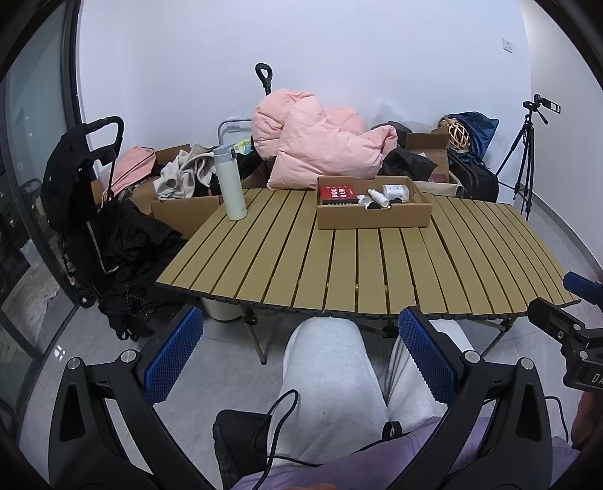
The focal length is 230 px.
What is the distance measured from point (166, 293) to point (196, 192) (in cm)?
43.6

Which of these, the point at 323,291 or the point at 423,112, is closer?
the point at 323,291

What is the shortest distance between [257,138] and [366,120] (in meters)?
0.597

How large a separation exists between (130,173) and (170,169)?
482mm

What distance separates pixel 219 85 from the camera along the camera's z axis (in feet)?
3.538

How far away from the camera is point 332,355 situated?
319 mm

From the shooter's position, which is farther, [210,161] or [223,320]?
[223,320]

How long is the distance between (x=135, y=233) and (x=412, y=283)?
2.977 ft

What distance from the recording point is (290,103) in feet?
2.762

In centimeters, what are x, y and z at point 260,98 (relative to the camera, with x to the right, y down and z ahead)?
(-21.3, -78.2, 110.9)

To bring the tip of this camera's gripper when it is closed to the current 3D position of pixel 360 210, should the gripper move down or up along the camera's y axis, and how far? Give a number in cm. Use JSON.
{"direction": "up", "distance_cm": 10.8}

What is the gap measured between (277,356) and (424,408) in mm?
674

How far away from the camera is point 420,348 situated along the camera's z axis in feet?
0.268

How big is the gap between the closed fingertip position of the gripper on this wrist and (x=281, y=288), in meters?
0.327

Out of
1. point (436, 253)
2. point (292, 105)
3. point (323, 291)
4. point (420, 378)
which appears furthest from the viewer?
point (292, 105)

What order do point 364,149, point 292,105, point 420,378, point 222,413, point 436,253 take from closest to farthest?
point 222,413
point 420,378
point 436,253
point 364,149
point 292,105

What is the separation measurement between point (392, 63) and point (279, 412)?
4.616 feet

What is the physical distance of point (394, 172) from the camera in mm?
789

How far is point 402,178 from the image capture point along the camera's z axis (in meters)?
0.696

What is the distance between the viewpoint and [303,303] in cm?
41.5

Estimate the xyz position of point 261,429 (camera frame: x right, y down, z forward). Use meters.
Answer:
(-0.052, 0.261, 0.237)

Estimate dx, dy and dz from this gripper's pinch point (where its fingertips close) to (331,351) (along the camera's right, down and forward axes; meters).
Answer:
(0.050, 0.136, 0.195)

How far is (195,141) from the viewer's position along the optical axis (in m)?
1.293

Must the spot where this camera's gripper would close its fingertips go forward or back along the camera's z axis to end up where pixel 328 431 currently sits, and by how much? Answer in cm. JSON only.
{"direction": "forward", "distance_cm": 8.1}

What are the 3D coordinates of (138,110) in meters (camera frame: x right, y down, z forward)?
(-1.162, -0.934, 1.182)

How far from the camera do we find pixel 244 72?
1.024 meters

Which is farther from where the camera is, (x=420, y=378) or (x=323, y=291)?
(x=323, y=291)
